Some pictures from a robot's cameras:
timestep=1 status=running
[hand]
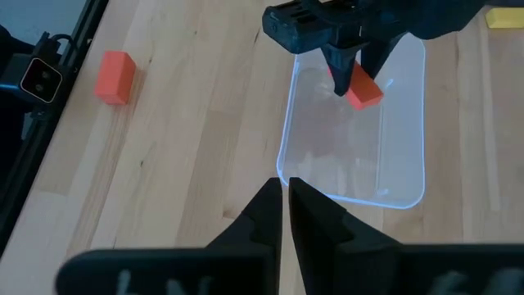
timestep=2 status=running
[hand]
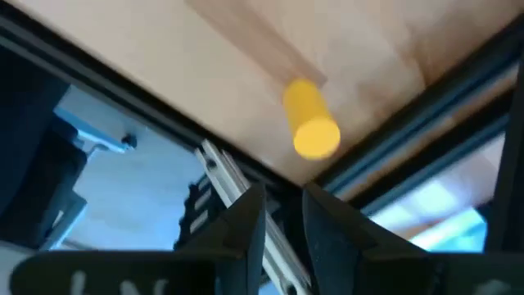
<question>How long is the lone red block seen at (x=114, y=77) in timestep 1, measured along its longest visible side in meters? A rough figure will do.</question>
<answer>0.07 m</answer>
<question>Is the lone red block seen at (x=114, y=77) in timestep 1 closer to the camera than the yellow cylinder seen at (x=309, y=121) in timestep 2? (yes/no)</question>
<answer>no</answer>
